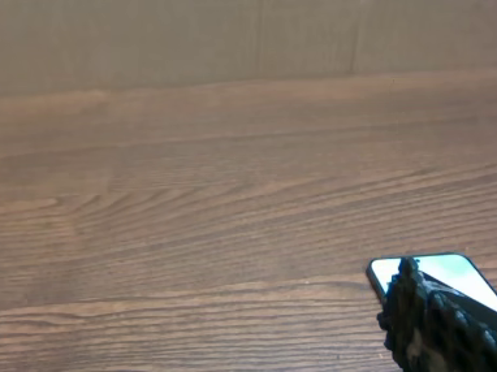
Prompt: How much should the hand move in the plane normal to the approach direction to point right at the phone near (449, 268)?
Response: right 18.2 cm; down 14.2 cm

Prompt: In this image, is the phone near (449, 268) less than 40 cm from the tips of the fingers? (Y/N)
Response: Y

